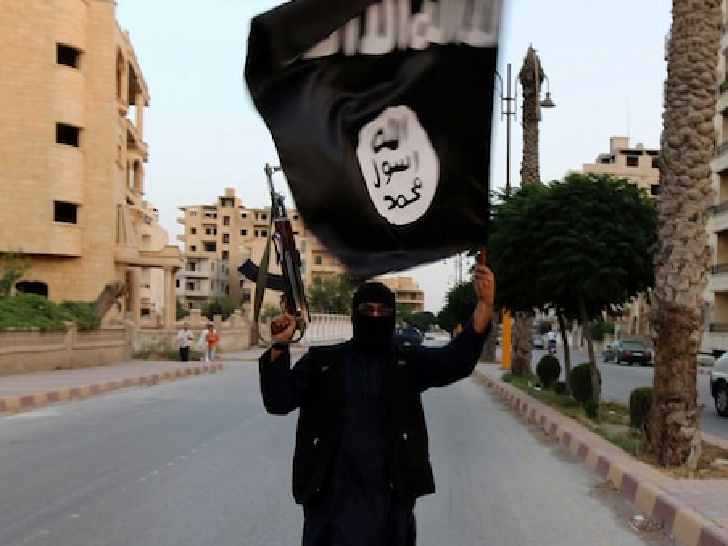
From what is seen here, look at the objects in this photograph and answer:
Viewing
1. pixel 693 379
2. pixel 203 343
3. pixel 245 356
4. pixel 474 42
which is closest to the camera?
pixel 474 42

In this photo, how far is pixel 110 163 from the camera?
130 feet

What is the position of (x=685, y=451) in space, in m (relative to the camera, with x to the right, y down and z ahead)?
(3.37, 1.87, 8.40)

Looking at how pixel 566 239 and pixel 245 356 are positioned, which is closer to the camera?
pixel 566 239

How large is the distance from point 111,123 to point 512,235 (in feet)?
95.0

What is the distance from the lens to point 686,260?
8.64 m

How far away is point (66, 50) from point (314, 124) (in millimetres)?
39605

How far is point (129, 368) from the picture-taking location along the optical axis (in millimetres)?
29780

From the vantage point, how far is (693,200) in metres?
8.74

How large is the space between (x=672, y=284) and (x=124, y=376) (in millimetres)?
19740

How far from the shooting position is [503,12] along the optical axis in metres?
2.96

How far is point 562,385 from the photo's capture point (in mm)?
19185

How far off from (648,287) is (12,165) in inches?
1208

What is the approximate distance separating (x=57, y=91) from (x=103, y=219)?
6.17 m

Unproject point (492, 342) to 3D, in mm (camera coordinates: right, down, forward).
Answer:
(6466, 3502, 40867)

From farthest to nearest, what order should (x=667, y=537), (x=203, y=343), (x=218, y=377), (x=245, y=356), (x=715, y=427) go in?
(x=245, y=356) > (x=203, y=343) > (x=218, y=377) > (x=715, y=427) > (x=667, y=537)

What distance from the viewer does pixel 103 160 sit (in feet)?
129

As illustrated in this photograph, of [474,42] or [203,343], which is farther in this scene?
[203,343]

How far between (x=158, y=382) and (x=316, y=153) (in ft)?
76.4

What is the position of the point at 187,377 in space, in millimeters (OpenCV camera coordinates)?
(-5977, 3563, 27768)

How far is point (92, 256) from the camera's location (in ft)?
128

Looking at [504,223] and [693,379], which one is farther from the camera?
[504,223]

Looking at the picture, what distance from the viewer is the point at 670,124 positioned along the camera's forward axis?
29.5ft
